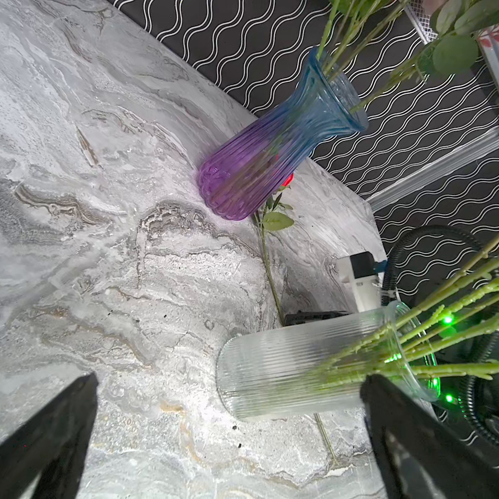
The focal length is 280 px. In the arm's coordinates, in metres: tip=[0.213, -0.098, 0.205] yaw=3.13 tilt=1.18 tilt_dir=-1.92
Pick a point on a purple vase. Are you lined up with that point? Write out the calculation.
Purple vase: at (254, 161)
Where the gripper would land, going straight down: (72, 420)
Offset right in the image ≈ 0.113 m
Offset up in the image ≈ 0.261 m
Image right, in the arm's axes = (cos(yaw), sin(yaw)) = (cos(3.13), sin(3.13)) = (-1.000, 0.012)
Image up, in the arm's axes = (-sin(yaw), cos(yaw)) = (-0.012, -1.000)
Move = offset right · image right + offset up · image up = 0.113 · (-1.000, 0.012) + 0.261 · (-0.012, -1.000) = (-0.116, -0.260) m
Goal = tip + move = (0.213, -0.098) + (-0.116, -0.260) = (0.097, -0.358) m
Distance to move = √((-0.116)² + (-0.260)²) = 0.285 m
Lined up (within 0.02 m)? 0.285 ≥ 0.02, so no
